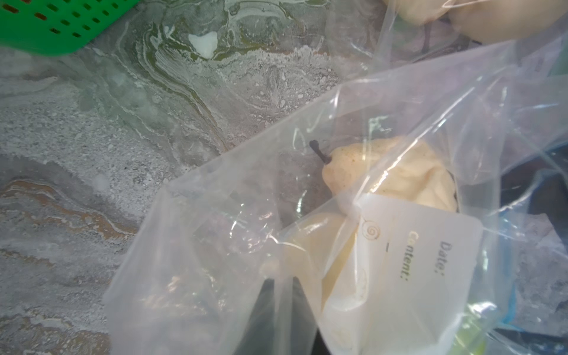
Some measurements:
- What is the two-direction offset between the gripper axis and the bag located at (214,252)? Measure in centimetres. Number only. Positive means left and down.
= [5.5, 3.8]
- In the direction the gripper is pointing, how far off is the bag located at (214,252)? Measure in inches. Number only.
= 2.2
